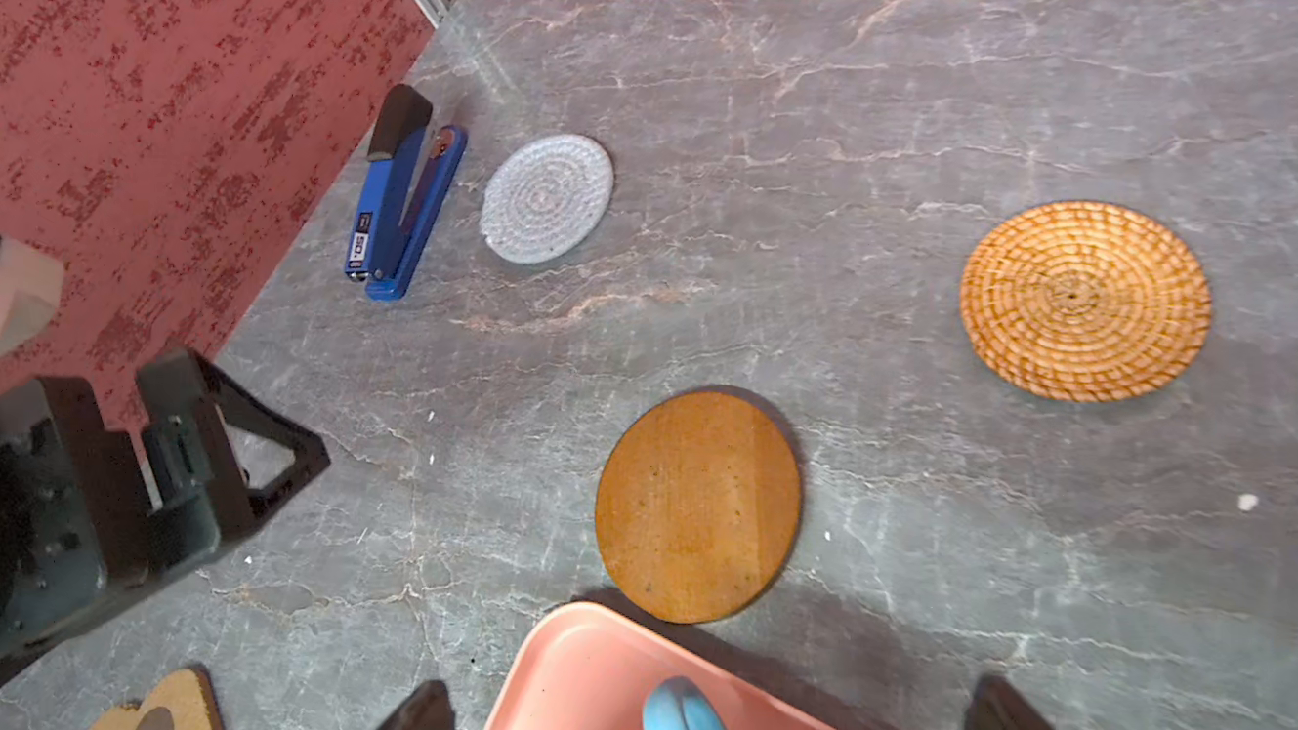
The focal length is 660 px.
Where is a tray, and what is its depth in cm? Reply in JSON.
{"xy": [590, 662], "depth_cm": 32.1}
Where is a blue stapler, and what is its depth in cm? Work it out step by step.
Pixel: (389, 234)
Opposite edges: (364, 283), (431, 106)
Span in pixels = √((431 − 364)² + (283 − 106)²) = 189 px
Actual span ≈ 14.3 cm
Distance from the camera = focal length × actual span / span in pixels = 660 × 14.3 / 189 = 49.9 cm
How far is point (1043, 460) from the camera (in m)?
0.300
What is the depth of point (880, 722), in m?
0.276
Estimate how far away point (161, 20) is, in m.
0.499
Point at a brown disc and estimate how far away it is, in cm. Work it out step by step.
Pixel: (701, 482)
Opposite edges: (596, 507), (799, 507)
Span in pixels = 799 − 596 = 203 px
Actual span ≈ 10.6 cm
Distance from the camera = focal length × actual span / span in pixels = 660 × 10.6 / 203 = 34.5 cm
